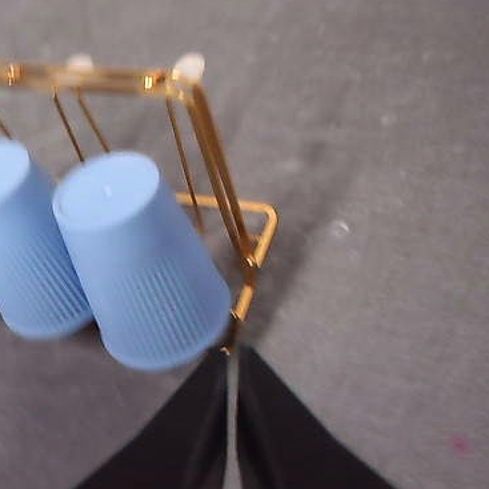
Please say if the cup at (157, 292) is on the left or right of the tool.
Left

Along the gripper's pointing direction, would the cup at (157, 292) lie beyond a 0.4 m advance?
No

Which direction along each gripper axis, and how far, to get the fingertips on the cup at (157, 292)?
Left: 0.037 m, down: 0.070 m, forward: 0.166 m

